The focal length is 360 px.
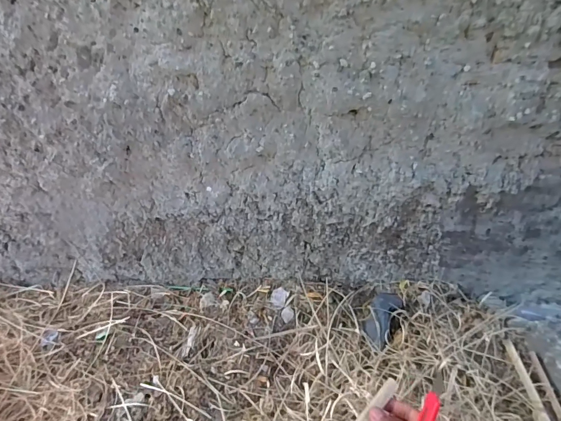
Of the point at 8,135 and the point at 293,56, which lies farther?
the point at 8,135

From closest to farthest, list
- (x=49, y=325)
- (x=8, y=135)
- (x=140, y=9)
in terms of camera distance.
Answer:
(x=140, y=9), (x=8, y=135), (x=49, y=325)

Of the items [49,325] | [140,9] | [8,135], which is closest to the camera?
[140,9]

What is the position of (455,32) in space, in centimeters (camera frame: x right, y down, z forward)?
(43.7, -44.4, 90.7)

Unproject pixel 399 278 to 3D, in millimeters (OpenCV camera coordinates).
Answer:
(420, 240, 1282)

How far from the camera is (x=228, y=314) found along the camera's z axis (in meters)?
1.226

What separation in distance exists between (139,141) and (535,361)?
4.214ft

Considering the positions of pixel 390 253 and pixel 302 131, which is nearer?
pixel 302 131

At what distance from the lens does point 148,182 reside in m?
1.133

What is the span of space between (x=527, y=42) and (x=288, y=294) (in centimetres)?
98.0

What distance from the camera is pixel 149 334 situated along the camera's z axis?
1179mm

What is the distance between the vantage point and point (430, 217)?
116.2 cm

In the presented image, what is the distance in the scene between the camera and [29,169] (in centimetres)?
110.4

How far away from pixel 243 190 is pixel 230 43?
0.421m

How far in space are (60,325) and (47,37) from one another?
0.887 metres

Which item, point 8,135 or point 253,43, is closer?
point 253,43

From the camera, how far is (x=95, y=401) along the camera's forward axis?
1030 mm

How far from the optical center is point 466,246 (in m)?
1.218

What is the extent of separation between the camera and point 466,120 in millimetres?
1007

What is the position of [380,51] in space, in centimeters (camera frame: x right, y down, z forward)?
(25.4, -40.3, 92.3)

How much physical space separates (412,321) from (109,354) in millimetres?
952

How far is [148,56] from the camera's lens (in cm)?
94.8

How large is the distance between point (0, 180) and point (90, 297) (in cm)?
47.0
